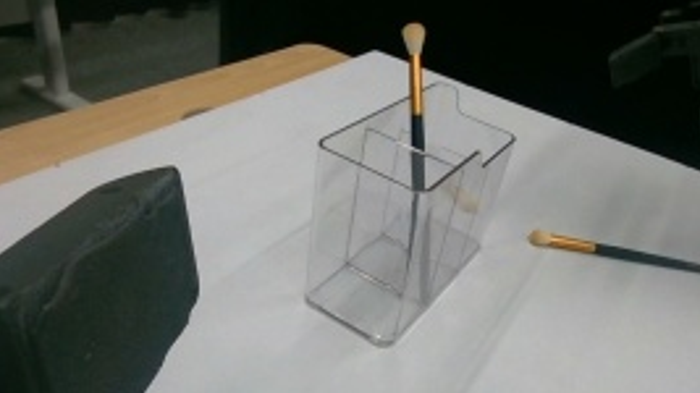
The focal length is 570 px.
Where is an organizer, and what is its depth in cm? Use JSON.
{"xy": [402, 200], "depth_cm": 26.1}
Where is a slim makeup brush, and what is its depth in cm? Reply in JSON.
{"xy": [541, 239], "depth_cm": 41.7}
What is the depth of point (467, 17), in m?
1.063
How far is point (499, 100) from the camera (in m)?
0.643
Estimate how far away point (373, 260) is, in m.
0.286
